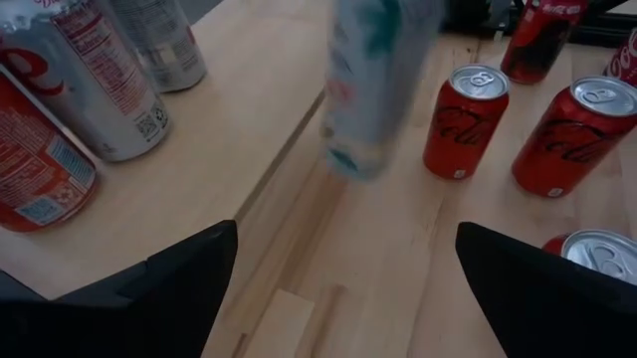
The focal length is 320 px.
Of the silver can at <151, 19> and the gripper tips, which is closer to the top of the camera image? the silver can at <151, 19>
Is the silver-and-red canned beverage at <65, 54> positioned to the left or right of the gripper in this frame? left
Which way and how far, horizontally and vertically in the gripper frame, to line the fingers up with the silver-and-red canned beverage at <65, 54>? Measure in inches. left 6.1, up 2.4
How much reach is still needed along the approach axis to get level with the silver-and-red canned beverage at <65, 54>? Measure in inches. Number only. 3.7
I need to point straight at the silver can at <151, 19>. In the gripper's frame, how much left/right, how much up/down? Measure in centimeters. left 13.5, up 8.8
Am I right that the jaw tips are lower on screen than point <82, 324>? no
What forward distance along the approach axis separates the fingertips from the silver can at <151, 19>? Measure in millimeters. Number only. 164
